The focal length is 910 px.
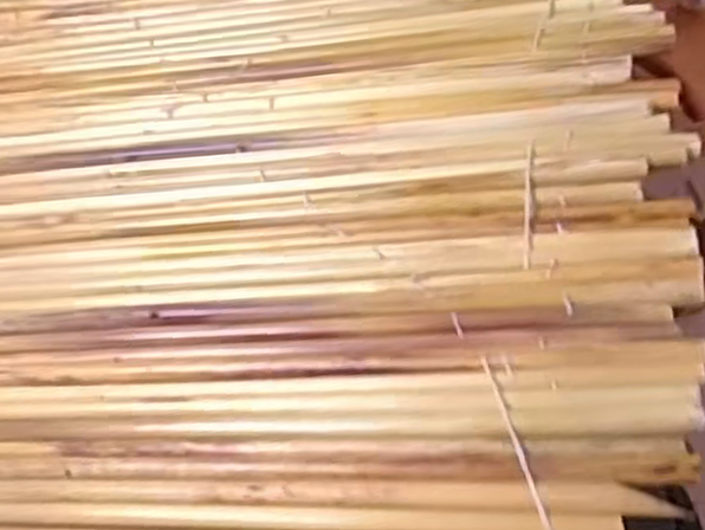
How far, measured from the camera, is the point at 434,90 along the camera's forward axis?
0.410 meters

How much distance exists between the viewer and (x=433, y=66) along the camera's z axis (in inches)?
16.57

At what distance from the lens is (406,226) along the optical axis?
35.7cm

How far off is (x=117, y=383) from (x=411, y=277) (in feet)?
0.385

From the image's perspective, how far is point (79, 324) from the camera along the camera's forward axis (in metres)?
0.363

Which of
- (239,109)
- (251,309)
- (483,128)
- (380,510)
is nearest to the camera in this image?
(380,510)

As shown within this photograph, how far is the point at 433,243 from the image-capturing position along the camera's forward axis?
0.348m

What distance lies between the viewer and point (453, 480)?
278 mm

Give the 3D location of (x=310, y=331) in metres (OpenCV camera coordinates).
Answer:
(-0.016, 0.025, 0.333)

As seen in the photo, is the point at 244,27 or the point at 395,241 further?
the point at 244,27

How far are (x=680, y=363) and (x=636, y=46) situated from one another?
0.166 meters

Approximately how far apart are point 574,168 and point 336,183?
0.094 metres

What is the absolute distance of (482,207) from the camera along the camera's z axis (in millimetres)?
355

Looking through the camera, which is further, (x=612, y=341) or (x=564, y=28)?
(x=564, y=28)

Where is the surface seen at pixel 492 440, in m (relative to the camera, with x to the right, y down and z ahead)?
(0.043, 0.055, 0.283)

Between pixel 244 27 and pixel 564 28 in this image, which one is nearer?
pixel 564 28

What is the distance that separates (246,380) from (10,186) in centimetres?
18.6

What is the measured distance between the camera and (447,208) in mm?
359

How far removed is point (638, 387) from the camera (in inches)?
11.24

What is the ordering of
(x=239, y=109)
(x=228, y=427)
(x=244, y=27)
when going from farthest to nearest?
(x=244, y=27) → (x=239, y=109) → (x=228, y=427)

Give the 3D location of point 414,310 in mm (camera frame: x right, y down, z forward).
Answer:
(22, 17, 328)

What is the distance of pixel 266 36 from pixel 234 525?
0.269 metres

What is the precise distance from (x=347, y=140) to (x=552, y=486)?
186mm
